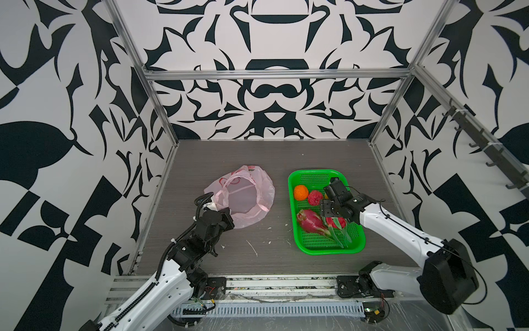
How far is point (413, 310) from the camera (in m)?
0.710
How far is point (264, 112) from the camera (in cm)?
114.4
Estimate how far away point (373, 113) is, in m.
1.161
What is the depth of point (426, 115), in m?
0.866
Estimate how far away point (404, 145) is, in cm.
101.8
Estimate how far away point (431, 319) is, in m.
0.696
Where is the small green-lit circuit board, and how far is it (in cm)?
(374, 312), 71.4 cm
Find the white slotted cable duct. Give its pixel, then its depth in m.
(329, 309), 0.717 m
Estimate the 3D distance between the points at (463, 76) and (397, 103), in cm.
34.4
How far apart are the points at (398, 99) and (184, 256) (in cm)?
115.7
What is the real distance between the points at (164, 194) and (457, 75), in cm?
130.0
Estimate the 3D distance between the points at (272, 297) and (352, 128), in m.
0.965
